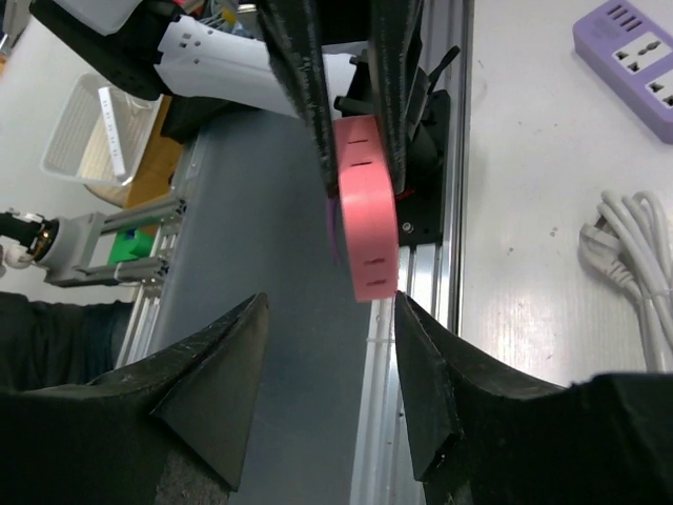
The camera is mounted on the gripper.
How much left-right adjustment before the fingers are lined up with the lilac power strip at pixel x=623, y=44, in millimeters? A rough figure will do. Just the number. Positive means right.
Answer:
259
